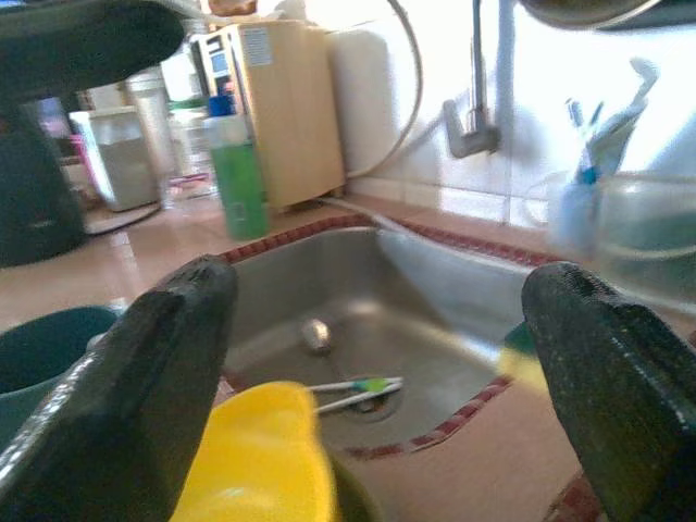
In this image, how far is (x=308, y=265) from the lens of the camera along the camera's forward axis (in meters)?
0.643

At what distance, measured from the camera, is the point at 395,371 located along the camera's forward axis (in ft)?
1.820

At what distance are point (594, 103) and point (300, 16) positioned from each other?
51.7cm

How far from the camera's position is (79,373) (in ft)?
0.190

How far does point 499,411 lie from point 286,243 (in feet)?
1.364

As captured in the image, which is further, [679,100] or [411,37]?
[411,37]

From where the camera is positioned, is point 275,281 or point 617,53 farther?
point 275,281

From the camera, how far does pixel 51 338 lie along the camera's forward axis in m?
0.247

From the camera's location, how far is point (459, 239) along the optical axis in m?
0.534

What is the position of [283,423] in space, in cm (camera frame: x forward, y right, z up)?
(20.3, -3.1, -7.9)

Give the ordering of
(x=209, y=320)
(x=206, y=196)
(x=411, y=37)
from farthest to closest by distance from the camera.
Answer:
(x=206, y=196) → (x=411, y=37) → (x=209, y=320)

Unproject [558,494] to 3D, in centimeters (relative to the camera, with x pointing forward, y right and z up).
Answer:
(21.1, 10.2, -11.6)

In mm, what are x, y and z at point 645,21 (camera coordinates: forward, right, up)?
(376, 255, 201)

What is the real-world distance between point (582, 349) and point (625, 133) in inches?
14.96

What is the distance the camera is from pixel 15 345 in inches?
9.24

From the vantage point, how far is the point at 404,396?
0.512 m

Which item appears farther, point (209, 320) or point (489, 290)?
point (489, 290)

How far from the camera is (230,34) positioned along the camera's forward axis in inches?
23.94

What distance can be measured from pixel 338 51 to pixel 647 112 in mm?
463

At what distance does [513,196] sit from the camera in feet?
1.769

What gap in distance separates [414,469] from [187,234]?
1.831 feet

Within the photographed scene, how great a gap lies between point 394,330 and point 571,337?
556 mm

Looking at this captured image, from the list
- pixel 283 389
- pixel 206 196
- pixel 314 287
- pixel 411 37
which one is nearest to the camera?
pixel 283 389
